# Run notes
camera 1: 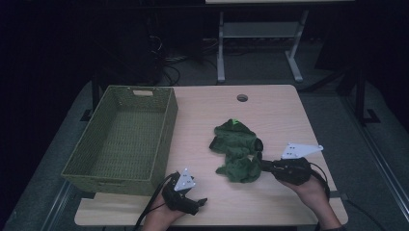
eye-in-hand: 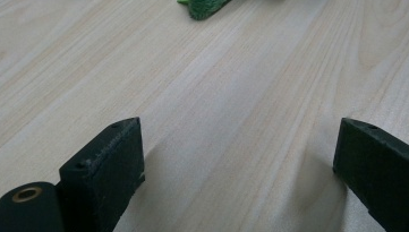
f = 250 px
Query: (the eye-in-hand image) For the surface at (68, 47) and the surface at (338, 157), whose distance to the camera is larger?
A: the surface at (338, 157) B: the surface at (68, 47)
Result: B
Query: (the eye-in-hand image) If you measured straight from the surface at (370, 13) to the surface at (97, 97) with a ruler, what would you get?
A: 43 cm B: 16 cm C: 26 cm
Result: B
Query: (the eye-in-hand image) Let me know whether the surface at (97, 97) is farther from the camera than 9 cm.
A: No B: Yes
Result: B
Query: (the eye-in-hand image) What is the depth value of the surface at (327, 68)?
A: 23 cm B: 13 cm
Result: B
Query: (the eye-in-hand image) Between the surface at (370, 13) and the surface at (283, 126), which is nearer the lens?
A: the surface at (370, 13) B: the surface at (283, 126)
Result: B
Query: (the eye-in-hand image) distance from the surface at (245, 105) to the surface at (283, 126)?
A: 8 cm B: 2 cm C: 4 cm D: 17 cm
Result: B
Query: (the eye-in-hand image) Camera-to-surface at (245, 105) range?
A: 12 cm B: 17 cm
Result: A
